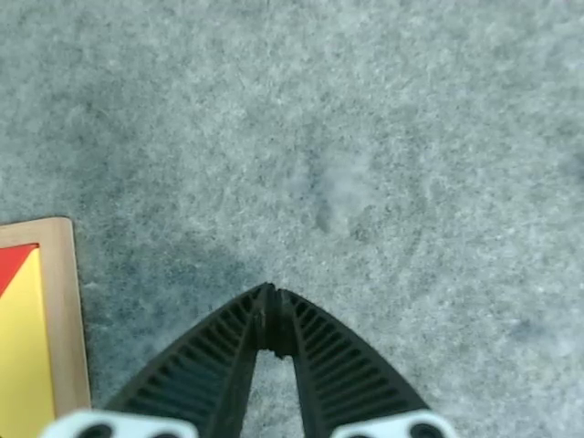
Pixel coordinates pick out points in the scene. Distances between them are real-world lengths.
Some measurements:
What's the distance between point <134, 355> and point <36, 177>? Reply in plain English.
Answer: The distance of point <134, 355> from point <36, 177> is about 3.5 inches.
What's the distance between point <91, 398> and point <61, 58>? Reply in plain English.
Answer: The distance of point <91, 398> from point <61, 58> is about 5.7 inches.
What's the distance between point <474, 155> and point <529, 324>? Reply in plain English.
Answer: The distance of point <474, 155> from point <529, 324> is about 2.5 inches.
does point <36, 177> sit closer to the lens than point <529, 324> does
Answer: no
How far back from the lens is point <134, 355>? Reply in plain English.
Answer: The estimated depth of point <134, 355> from the camera is 6.6 inches.
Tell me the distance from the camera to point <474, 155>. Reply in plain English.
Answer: The depth at point <474, 155> is 6.0 inches.
